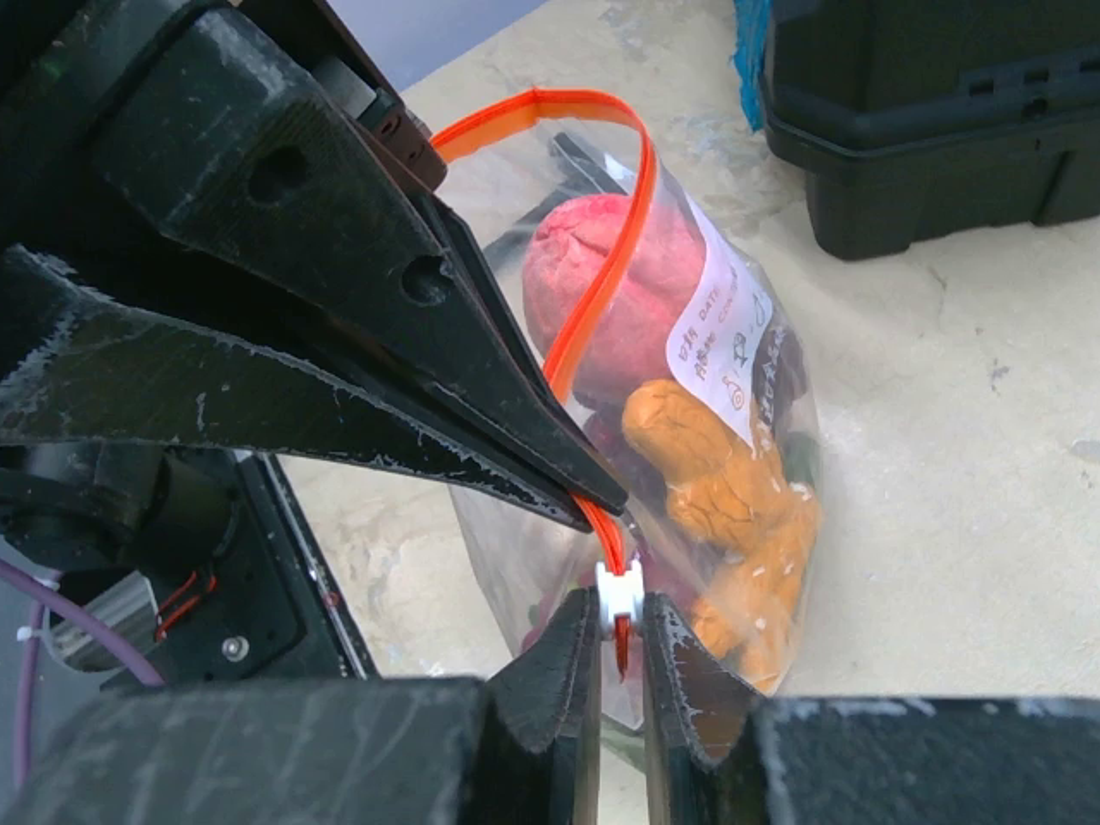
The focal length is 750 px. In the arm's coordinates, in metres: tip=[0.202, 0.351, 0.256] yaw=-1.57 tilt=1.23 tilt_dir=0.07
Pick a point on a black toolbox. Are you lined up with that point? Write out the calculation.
Black toolbox: at (968, 112)
Spot straight below the gripper: (623, 605)
Offset right in the image ~ 0.139 m
Offset up in the image ~ 0.247 m
Image right, in the arm's axes = (cos(yaw), sin(yaw)) = (cos(-1.57), sin(-1.57)) = (0.001, -1.000)
Image up, in the arm's axes = (-sin(yaw), cos(yaw)) = (1.000, 0.001)
Move = offset right * image right + offset up * image up = 0.139 * (0.001, -1.000) + 0.247 * (1.000, 0.001) = (0.247, -0.139) m
New position = tip + move = (0.202, 0.351) + (0.247, -0.139) = (0.449, 0.212) m
Distance to move = sqrt(0.247**2 + (-0.139)**2) = 0.283 m
Lined up (within 0.02 m)? 0.283 >= 0.02, so no
